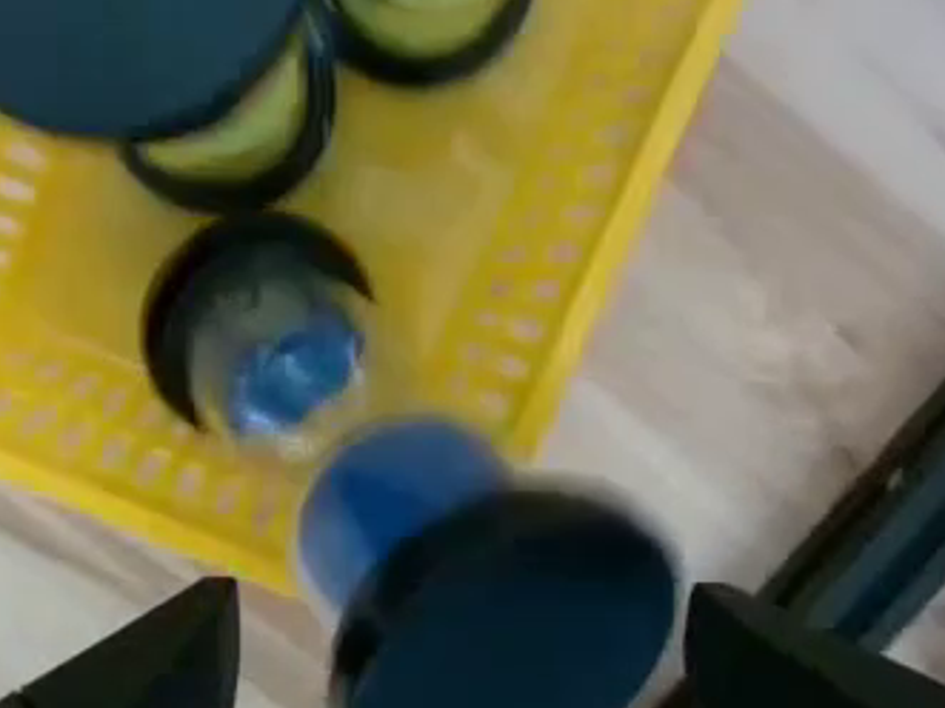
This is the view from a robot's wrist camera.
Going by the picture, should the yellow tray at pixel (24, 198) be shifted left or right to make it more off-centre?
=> left
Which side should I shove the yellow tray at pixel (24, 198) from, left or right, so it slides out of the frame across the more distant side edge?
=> left
